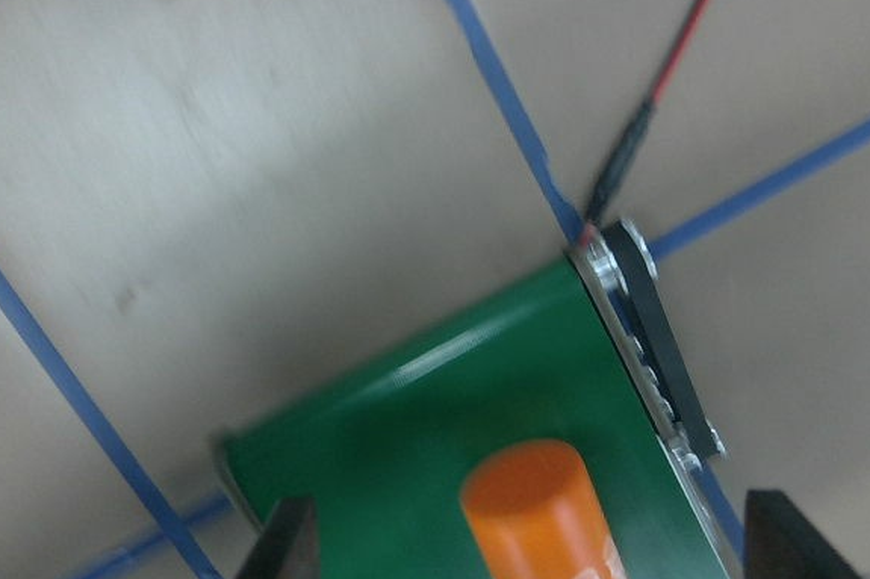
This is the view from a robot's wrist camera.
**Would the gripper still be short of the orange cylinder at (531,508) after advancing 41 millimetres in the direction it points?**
Yes.

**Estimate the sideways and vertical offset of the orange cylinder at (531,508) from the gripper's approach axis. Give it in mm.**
Right: 8 millimetres, down: 37 millimetres.

